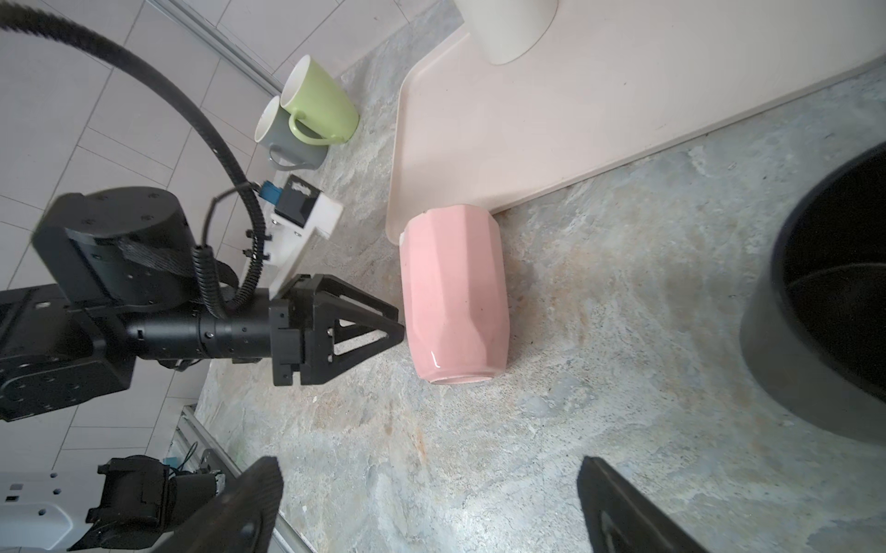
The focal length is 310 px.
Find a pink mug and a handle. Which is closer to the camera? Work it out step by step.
Pink mug: pixel (450, 240), depth ≈ 22.2 cm
Handle: pixel (302, 137), depth ≈ 49.5 cm
Depths: 22.2 < 49.5
Closer: pink mug
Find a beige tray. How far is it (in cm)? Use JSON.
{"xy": [638, 73], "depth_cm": 24.2}
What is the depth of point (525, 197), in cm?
27.3
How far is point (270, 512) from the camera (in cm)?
8.7
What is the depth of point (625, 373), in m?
0.197
